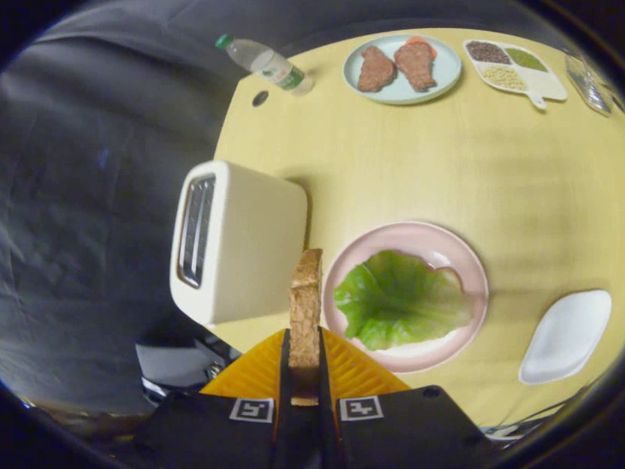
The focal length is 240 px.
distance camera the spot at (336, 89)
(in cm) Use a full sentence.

From where the picture was taken, the spot at (336, 89) is about 38.2 cm away.

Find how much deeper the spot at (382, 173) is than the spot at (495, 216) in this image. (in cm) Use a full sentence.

Depth-wise, the spot at (382, 173) exceeds the spot at (495, 216) by 9.1 cm.

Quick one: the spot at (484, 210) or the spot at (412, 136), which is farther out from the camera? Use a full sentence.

Of the spot at (412, 136) and the spot at (484, 210), the one with the larger depth is the spot at (412, 136).

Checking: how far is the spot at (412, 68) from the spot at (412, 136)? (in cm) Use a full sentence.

The spot at (412, 68) and the spot at (412, 136) are 14.7 cm apart.

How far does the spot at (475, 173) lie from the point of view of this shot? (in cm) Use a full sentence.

The camera sees the spot at (475, 173) at a depth of 24.8 cm.

